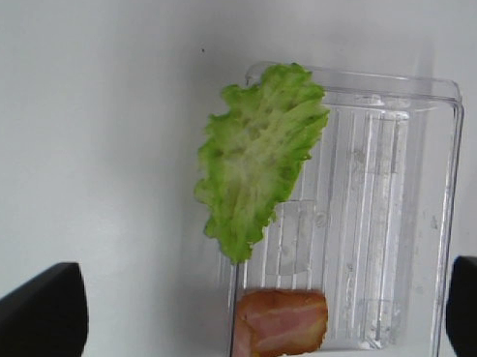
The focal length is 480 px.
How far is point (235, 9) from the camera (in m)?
0.30
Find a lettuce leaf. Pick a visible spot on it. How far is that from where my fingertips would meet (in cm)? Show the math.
Where the fingertips would meet: pixel (266, 292), depth ≈ 12.1 cm
Lettuce leaf: pixel (257, 154), depth ≈ 26.4 cm
Forward = object depth − fingertip depth = 26.4 − 12.1 = 14.3 cm
Right of the fingertips ≈ -0.5 cm
Down from the fingertips ≈ -3.9 cm
Straight-line distance = √(forward² + right² + down²) = √(14.3² + (-0.5)² + (-3.9)²) = 14.8 cm
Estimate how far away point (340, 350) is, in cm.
34.0
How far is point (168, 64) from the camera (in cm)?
29.6
